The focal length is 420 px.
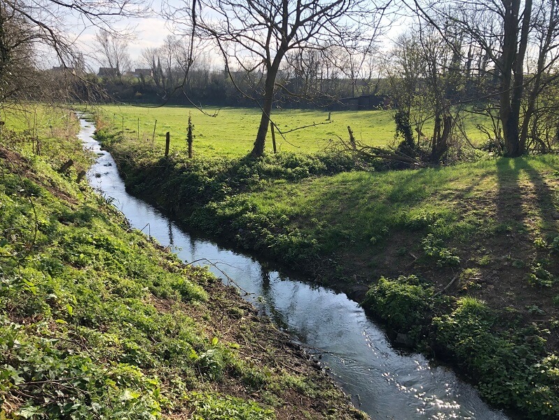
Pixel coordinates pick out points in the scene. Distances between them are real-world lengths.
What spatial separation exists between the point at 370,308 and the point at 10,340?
25.9 ft

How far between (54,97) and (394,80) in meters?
17.5

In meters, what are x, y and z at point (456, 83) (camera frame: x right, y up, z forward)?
(8.94, 6.37, 21.18)

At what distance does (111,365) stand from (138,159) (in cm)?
1995

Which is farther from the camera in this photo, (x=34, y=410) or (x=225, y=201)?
(x=225, y=201)

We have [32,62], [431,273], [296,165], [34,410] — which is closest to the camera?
[34,410]

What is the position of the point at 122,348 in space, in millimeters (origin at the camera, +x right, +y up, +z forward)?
(-2058, -1805, 5479)

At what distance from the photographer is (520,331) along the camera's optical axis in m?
8.26

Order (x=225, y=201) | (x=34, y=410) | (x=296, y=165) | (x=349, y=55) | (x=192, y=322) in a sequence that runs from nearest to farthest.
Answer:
(x=34, y=410) < (x=349, y=55) < (x=192, y=322) < (x=225, y=201) < (x=296, y=165)

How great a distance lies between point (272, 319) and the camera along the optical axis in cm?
973

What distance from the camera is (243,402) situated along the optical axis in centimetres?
583

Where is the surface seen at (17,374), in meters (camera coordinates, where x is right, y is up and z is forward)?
(-2.39, -1.50, 3.83)

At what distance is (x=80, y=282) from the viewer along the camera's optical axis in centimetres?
667

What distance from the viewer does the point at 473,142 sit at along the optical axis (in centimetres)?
2591

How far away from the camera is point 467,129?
1328 inches

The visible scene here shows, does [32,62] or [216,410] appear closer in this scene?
[216,410]

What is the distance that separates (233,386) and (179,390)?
1.18 m

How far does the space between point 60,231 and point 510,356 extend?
8.88 meters

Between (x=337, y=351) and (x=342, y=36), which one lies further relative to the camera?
(x=337, y=351)

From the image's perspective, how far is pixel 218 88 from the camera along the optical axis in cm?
7227

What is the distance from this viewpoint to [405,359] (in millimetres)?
8459

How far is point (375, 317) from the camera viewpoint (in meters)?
9.98

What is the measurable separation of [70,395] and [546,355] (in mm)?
7860
